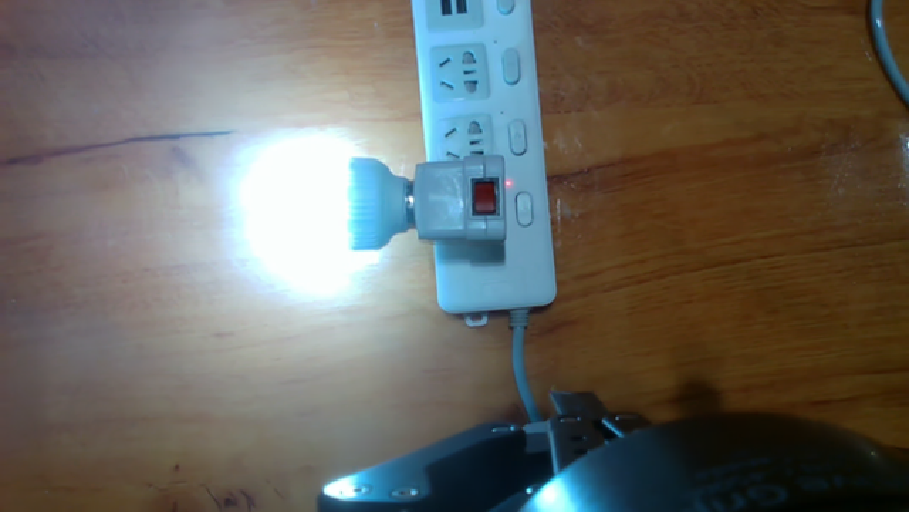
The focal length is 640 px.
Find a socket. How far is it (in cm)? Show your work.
Pixel: (459, 59)
Opposite edges: (432, 74), (487, 70)
Apparent span = √((487 - 432)² + (74 - 70)²) = 55 px
Actual span ≈ 3.3 cm
Depth = focal length · actual span / apparent span = 640 · 3.3 / 55 = 38.4 cm
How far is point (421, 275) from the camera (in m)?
0.406
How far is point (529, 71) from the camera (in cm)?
37.7
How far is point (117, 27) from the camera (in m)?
0.417
